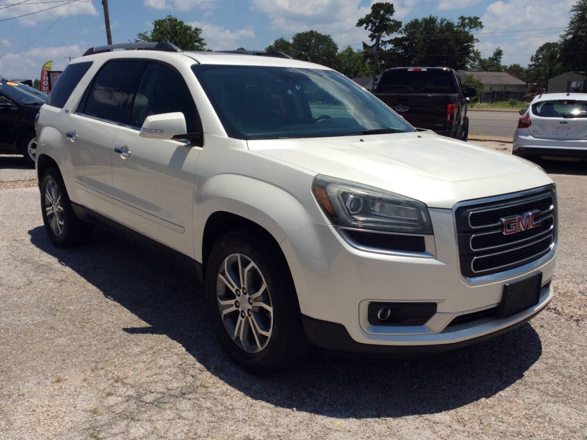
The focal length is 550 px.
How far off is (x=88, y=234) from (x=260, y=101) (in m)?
2.76

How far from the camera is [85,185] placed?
15.5 ft

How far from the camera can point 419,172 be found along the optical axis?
9.40 ft

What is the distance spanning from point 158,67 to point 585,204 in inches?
251

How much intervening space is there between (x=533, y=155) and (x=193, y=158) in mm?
9042

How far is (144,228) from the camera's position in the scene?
4015 mm

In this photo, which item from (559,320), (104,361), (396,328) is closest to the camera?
(396,328)

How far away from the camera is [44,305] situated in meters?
4.18

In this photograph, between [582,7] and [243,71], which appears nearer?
[243,71]

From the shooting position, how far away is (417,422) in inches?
108

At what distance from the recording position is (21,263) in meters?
5.13

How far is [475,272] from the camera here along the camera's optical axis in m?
2.72

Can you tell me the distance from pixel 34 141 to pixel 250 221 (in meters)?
9.22

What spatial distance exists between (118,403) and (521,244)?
7.46ft

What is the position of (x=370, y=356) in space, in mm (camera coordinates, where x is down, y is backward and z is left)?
(678, -2740, -384)

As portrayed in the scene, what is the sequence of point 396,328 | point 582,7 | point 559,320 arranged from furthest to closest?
point 582,7
point 559,320
point 396,328

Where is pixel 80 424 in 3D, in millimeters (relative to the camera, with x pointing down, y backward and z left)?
(1003, -2698, 1041)

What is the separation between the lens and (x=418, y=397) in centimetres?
297

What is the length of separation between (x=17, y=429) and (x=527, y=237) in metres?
2.77

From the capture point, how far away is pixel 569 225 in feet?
21.7

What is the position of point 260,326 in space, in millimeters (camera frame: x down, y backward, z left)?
(585, -3040, 181)

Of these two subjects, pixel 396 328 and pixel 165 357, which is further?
pixel 165 357

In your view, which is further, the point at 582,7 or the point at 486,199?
the point at 582,7
